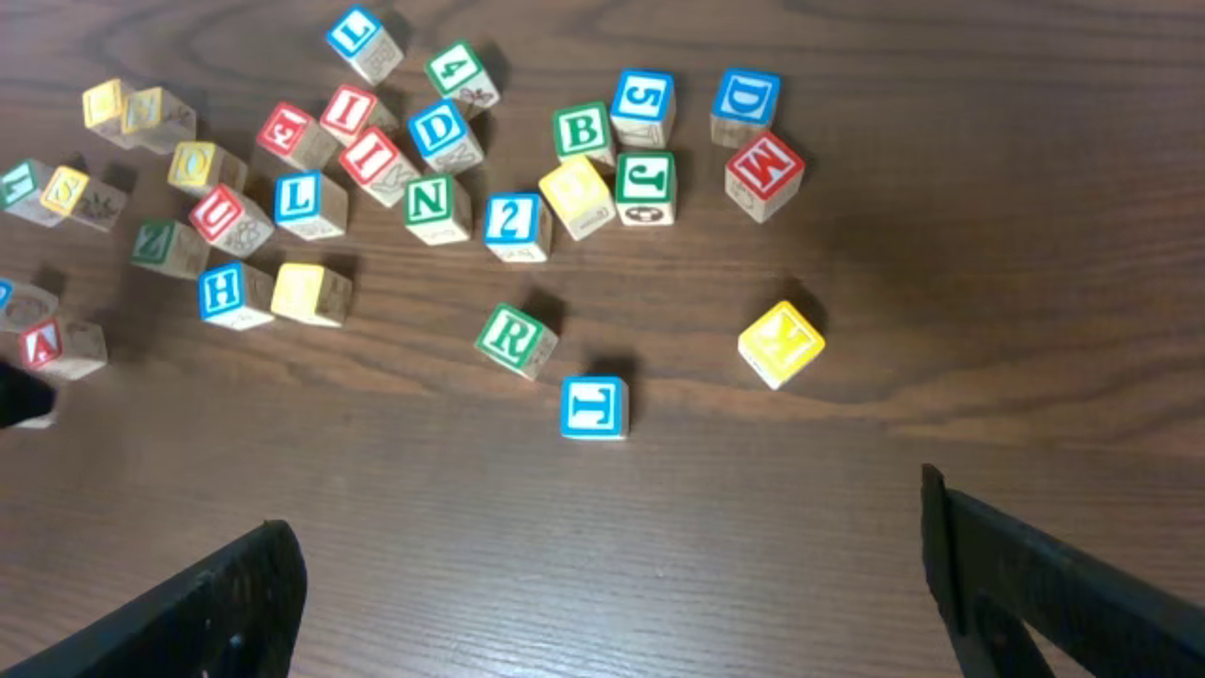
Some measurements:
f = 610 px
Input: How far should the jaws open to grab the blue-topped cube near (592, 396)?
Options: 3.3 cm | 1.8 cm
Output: 3.3 cm
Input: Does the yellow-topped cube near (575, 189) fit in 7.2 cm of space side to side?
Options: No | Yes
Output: Yes
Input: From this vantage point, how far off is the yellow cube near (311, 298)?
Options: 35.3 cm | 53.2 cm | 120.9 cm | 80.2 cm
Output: 35.3 cm
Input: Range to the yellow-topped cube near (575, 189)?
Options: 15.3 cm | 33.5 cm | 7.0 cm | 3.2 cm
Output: 33.5 cm
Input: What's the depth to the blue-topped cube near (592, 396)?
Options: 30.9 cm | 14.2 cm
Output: 30.9 cm
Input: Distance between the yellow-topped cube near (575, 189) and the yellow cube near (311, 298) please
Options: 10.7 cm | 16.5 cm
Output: 16.5 cm
